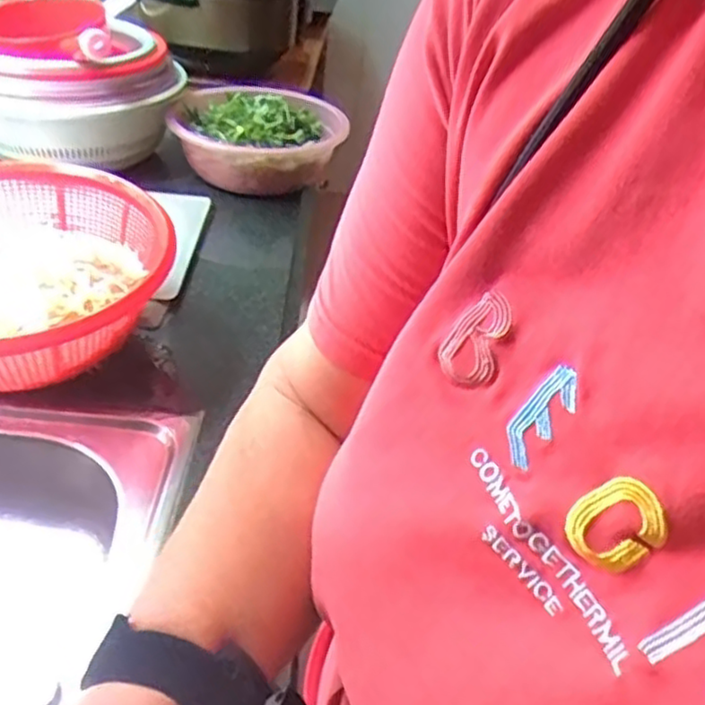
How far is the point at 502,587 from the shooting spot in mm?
200

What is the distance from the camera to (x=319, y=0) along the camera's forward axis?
1993 mm

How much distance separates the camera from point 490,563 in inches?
7.93

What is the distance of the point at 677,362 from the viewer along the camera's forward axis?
157 millimetres

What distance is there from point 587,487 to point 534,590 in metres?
0.04

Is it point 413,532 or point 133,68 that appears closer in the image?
point 413,532

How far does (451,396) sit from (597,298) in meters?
0.05

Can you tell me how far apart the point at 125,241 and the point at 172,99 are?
0.38m

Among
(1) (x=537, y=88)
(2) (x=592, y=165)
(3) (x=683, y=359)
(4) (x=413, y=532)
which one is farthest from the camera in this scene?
(4) (x=413, y=532)

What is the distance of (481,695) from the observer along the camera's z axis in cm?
20.1

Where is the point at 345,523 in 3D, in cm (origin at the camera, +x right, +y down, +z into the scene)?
(-0.3, 6.4, 26.0)

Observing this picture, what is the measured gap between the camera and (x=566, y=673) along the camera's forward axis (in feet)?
0.59

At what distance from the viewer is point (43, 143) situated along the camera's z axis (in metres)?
0.92

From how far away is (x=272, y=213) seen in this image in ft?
3.13

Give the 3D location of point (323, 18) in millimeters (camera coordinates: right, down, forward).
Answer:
(-84, -968, 2025)

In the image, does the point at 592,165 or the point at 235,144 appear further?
the point at 235,144

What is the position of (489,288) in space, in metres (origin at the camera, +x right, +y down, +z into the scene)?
(0.039, -0.018, 0.201)

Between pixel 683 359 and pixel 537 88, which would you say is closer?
pixel 683 359

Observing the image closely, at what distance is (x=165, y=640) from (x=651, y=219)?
0.22m

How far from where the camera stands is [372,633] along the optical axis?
236mm

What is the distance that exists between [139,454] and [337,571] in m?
0.41

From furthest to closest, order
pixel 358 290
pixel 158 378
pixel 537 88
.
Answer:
pixel 158 378 → pixel 358 290 → pixel 537 88

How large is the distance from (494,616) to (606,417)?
7.1 cm
